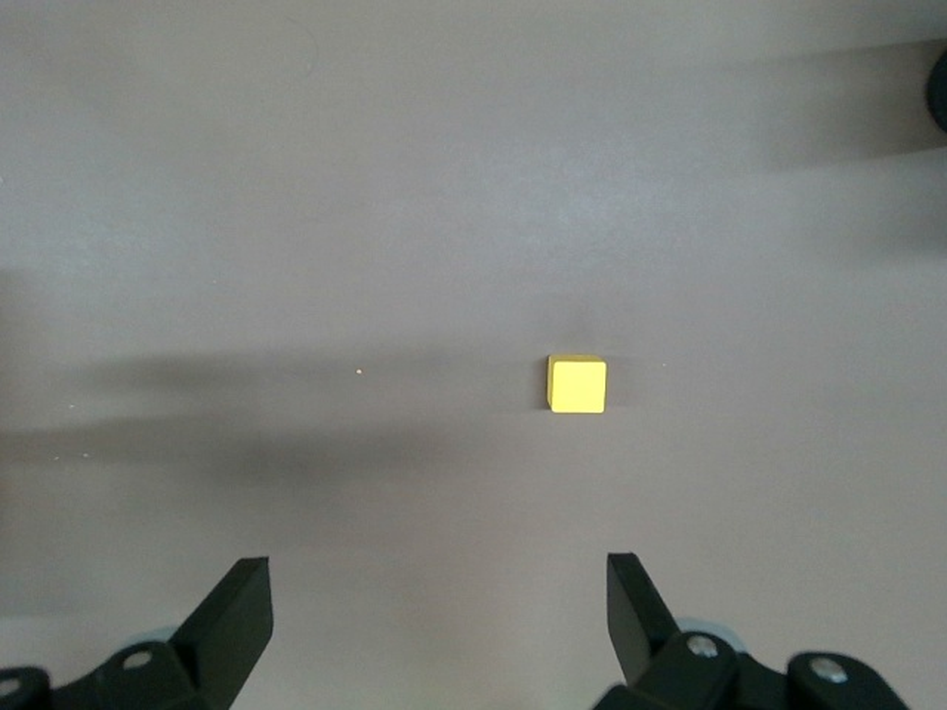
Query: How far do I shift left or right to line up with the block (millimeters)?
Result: That's 109 mm right.
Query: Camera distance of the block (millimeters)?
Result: The depth is 549 mm.
